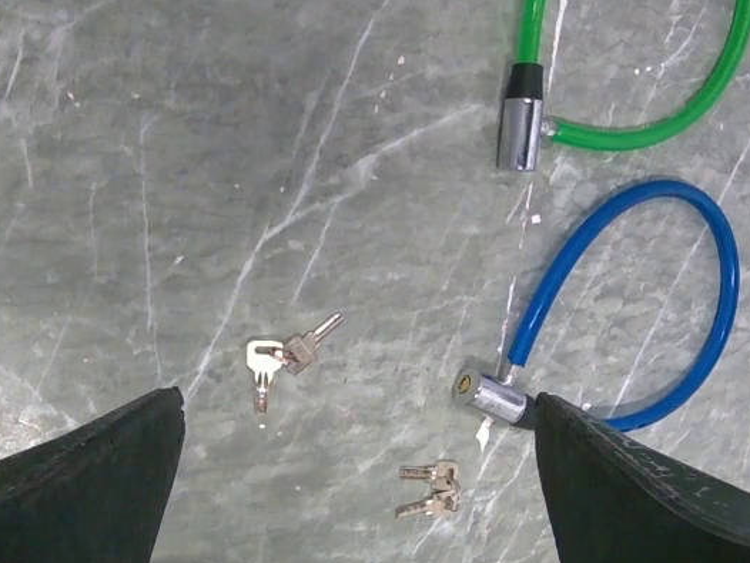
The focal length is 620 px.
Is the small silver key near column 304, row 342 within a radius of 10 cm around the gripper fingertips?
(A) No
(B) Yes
(A)
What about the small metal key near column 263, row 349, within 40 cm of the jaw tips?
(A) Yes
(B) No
(A)
